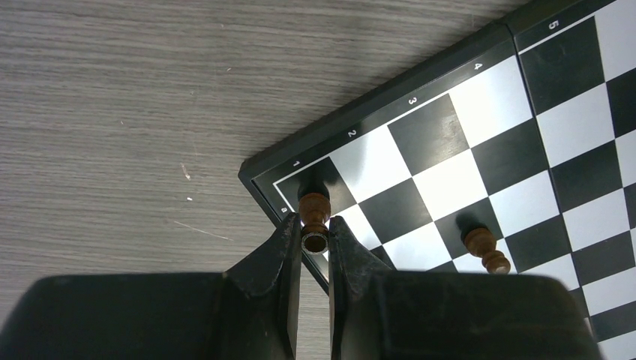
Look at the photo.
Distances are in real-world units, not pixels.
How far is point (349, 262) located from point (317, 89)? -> 10.2 centimeters
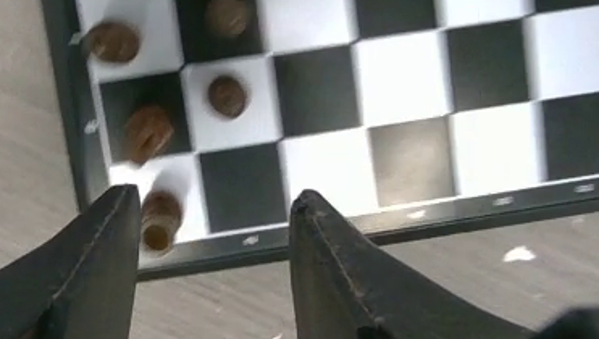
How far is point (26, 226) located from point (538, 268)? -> 20.7 centimeters
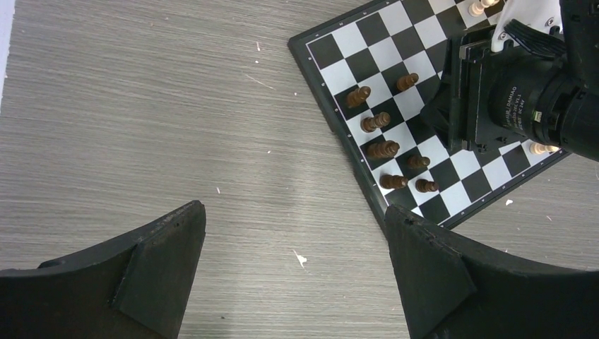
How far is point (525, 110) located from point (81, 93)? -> 39.5 centimeters
